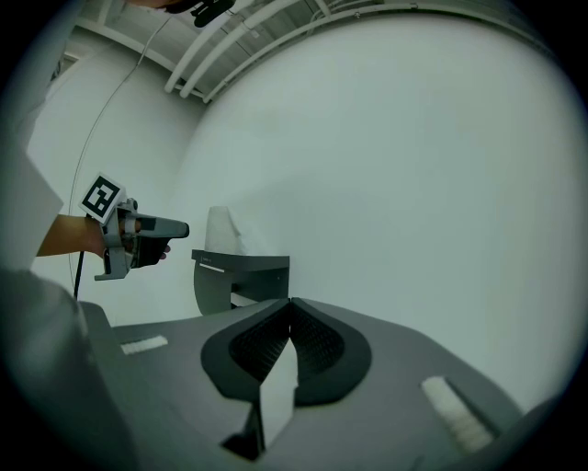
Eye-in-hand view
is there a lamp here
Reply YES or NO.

NO.

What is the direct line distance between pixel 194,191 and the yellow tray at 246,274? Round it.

Not in the image.

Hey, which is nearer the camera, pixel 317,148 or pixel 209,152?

Pixel 317,148.

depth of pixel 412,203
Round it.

About 17 centimeters.

